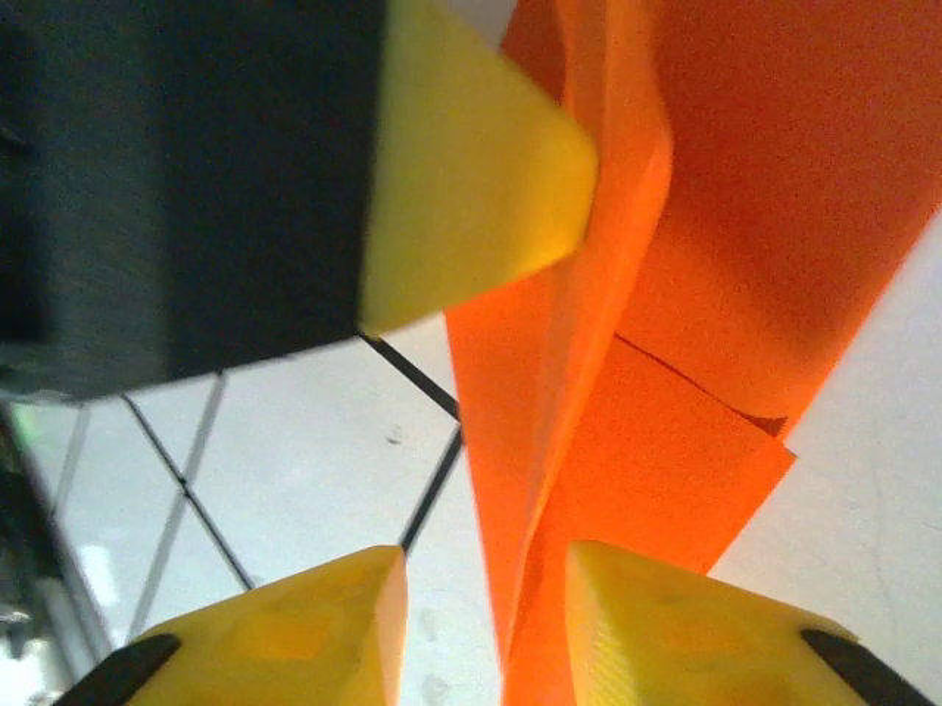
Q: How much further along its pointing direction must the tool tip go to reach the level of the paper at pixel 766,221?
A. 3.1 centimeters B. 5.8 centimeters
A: A
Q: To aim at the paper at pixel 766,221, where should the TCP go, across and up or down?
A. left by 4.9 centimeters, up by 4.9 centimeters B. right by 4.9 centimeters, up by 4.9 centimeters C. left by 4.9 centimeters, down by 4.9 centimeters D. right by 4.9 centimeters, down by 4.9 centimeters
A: B
